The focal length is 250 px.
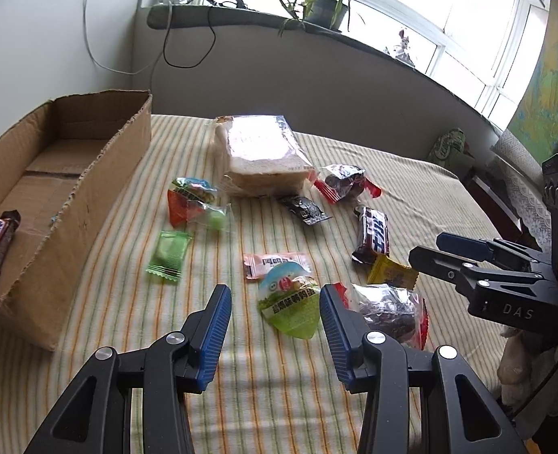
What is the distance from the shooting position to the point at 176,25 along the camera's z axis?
46.3 cm

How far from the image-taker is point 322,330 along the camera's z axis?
15.7cm

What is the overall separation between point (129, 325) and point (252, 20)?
0.715 metres

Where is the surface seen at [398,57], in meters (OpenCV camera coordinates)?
(0.419, -0.591, 0.647)

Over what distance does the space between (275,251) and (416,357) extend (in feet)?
0.466

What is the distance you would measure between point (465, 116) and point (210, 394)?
1.170 meters

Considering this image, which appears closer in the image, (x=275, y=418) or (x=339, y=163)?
(x=275, y=418)

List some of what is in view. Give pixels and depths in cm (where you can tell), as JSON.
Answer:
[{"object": "green sachet", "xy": [170, 256], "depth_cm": 16.0}, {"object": "pink sachet", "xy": [275, 259]}, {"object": "green-rimmed jelly cup", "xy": [289, 302], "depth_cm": 15.0}, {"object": "cardboard box", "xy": [58, 208]}, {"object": "worktop", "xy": [402, 184], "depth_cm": 34.6}]

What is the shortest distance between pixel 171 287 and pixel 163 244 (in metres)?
0.035

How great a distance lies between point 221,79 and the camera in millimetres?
602

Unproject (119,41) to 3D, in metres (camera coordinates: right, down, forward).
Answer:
(-0.398, -0.467, 0.396)

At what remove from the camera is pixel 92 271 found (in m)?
0.137

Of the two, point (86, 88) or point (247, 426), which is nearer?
point (247, 426)

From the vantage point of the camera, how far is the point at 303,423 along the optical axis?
0.358 ft

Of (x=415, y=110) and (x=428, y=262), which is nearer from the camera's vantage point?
(x=428, y=262)

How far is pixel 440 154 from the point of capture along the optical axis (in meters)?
0.805

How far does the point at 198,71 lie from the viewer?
573mm

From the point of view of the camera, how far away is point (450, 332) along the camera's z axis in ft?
0.579
